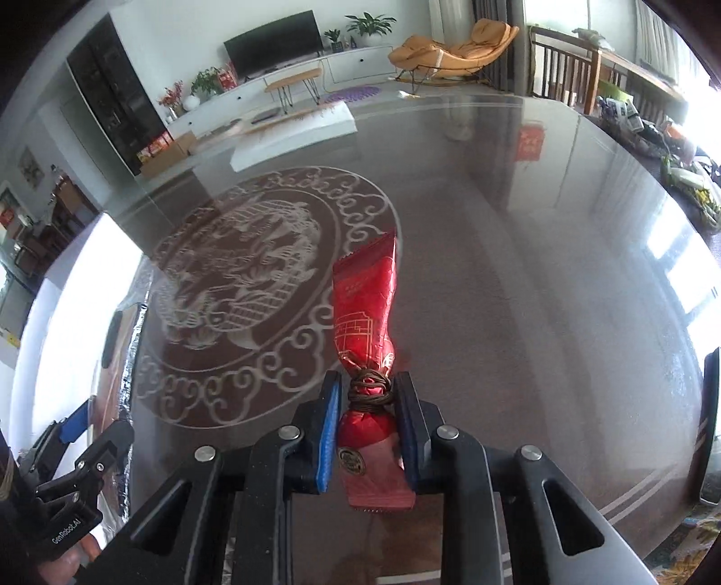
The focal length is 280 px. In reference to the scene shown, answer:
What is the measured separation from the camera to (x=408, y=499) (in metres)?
0.089

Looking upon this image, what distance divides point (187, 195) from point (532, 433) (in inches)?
22.09

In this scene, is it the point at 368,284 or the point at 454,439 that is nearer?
the point at 454,439

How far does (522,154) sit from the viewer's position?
27.9cm

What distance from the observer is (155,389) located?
0.207 metres

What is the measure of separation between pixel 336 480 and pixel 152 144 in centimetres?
332.9

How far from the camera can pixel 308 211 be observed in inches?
11.08

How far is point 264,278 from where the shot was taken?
24.4 centimetres

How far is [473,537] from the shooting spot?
4.1cm

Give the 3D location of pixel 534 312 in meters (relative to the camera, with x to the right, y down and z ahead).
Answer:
(0.126, 0.002, 0.180)

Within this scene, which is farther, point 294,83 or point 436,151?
point 294,83

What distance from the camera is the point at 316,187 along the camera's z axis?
0.989 ft

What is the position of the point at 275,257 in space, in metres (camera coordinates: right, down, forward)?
(-0.086, -0.050, 0.256)

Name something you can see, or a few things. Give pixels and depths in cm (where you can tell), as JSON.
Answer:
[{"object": "glass table", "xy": [518, 293]}, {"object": "red foil packet", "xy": [366, 306], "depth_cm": 12.3}]

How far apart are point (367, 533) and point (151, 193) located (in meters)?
0.744

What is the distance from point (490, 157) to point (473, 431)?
1.011 feet

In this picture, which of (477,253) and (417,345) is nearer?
(417,345)

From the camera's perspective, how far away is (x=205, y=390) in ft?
0.650
